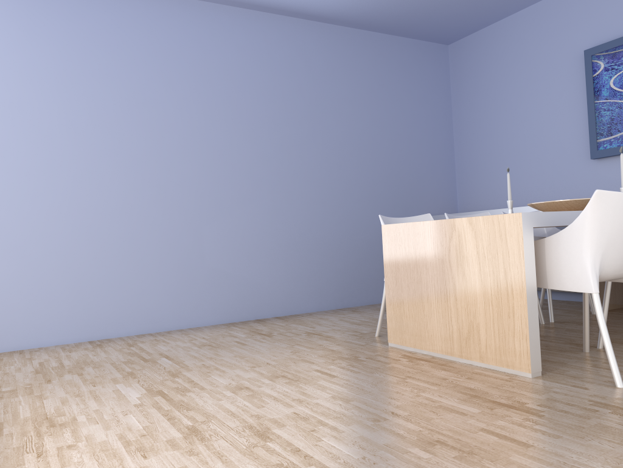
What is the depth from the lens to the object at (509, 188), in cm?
358.9
